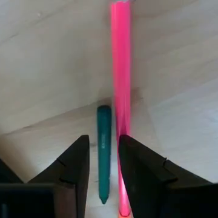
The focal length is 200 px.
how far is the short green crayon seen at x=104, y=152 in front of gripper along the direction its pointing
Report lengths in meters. The short green crayon seen at x=104, y=152: 0.008 m.
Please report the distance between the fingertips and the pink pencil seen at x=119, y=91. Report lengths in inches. Estimated at 1.3 in.
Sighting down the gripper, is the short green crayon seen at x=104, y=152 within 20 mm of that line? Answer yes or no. yes
